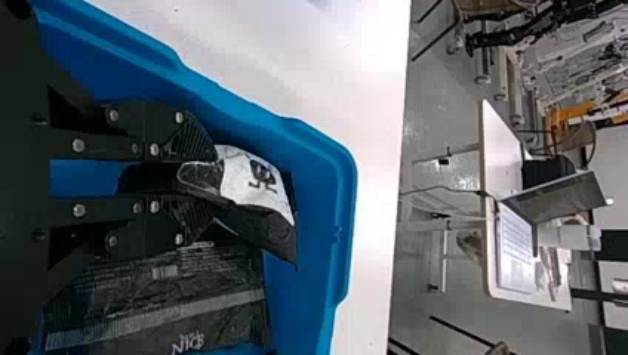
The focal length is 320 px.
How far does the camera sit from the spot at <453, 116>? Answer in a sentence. In this image, the depth of the spot at <453, 116> is roughly 8.7 feet.
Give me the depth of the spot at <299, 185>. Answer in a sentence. Looking through the camera, the spot at <299, 185> is about 0.9 feet away.
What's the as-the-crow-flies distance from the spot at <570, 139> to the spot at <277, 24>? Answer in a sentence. As the crow flies, the spot at <570, 139> to the spot at <277, 24> is 14.5 feet.
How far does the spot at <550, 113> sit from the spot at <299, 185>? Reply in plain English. Straight-line distance, the spot at <299, 185> to the spot at <550, 113>: 21.2 feet.
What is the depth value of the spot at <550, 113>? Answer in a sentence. The spot at <550, 113> appears at a camera distance of 17.5 feet.
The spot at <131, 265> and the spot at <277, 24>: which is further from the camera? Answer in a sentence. For the spot at <131, 265> versus the spot at <277, 24>, the deeper object is the spot at <277, 24>.
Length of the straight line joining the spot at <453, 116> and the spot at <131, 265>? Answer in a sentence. As the crow flies, the spot at <453, 116> to the spot at <131, 265> is 9.2 feet.
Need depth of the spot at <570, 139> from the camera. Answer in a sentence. The distance from the camera to the spot at <570, 139> is 12.0 feet.
